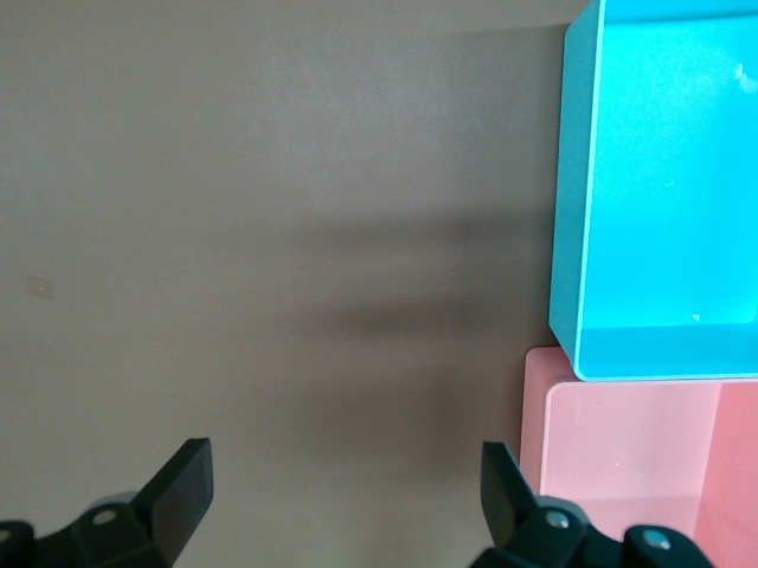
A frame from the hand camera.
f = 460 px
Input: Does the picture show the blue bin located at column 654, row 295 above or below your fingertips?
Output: Above
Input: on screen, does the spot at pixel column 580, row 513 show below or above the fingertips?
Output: Below
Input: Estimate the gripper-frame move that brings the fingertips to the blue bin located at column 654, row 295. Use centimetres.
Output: Right 30.3 cm, up 1.2 cm, forward 32.1 cm
